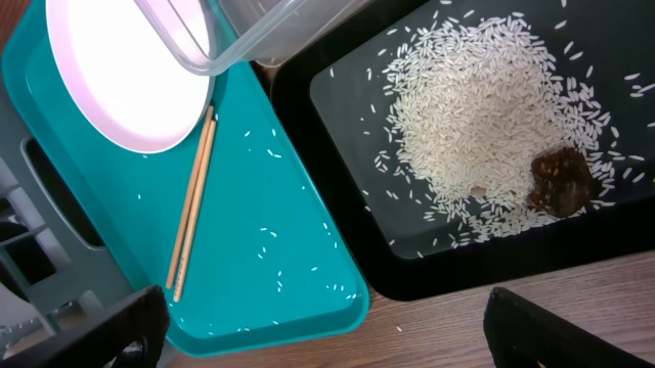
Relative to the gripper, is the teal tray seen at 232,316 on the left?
Yes
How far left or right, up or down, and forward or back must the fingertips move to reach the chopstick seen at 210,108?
Should be 10.1cm to the left, 1.0cm up and 21.7cm forward.
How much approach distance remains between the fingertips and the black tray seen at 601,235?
Close to 10.4cm.
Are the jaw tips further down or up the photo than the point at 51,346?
The jaw tips are further up in the photo.
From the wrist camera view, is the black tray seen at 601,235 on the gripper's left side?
No
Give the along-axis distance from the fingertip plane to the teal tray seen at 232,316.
Roughly 20.6cm ahead of the tips.
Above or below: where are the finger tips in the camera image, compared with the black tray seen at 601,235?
In the camera image, the finger tips are below the black tray seen at 601,235.
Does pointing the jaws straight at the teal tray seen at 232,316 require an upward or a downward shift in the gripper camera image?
Shift down, then it points at the teal tray seen at 232,316.
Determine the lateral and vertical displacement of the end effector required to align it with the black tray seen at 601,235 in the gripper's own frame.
The sideways and vertical offset from the gripper's axis to the black tray seen at 601,235 is 17.4cm to the right and 4.5cm down.
